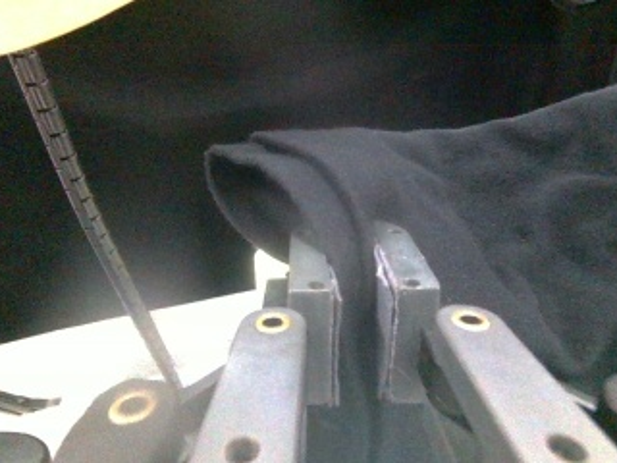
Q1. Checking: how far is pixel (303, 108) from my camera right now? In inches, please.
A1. 43.8 inches

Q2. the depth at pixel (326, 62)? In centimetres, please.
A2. 106.8 centimetres

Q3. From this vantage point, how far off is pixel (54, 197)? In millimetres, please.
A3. 1062 millimetres

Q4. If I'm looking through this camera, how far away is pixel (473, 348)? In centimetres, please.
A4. 6.4 centimetres

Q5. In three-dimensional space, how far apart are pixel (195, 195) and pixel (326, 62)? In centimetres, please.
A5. 49.4 centimetres

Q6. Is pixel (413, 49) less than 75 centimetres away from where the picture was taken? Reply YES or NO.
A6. NO

